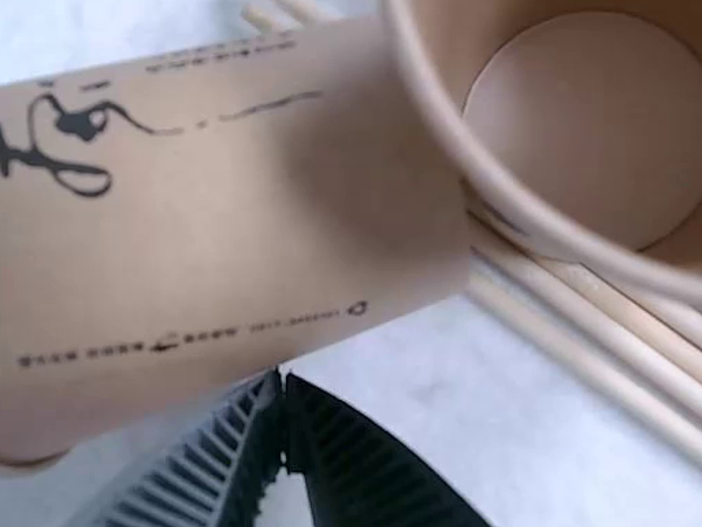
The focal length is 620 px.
What's the camera's distance to the spot at pixel column 364, row 379? I need it in centimeters. Return JSON. Answer: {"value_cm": 13.2}
Give the depth of the spot at pixel column 637, row 429 relative to the camera. I need it in centimeters. Return JSON. Answer: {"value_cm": 12.9}
Say the depth of the spot at pixel column 586, row 379. I need it in centimeters. Return JSON. Answer: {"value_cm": 13.0}
what depth is the spot at pixel column 512, row 344 at
I need it in centimeters. Return JSON. Answer: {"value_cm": 13.1}
How far from the camera would you say the spot at pixel column 60, row 482 is? I need it in centimeters. Return JSON. Answer: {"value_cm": 14.1}
What's the depth of the spot at pixel column 612, row 520 in this frame? I need it in centimeters. Return JSON. Answer: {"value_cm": 12.8}
